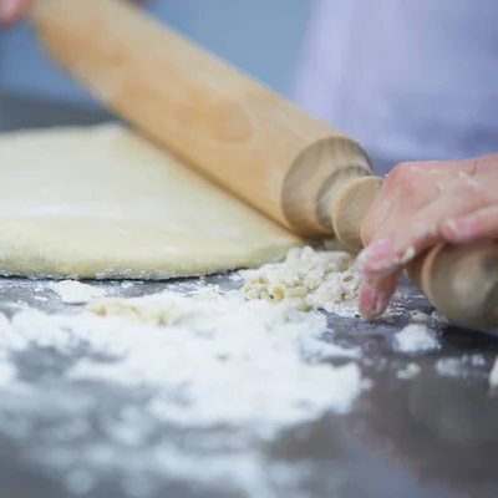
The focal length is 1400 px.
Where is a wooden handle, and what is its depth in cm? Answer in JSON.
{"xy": [433, 267], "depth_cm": 69.3}
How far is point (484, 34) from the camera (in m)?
0.97
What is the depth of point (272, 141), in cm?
85.5
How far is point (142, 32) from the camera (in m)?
1.05
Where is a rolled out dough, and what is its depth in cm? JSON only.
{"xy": [41, 207], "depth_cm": 84.6}
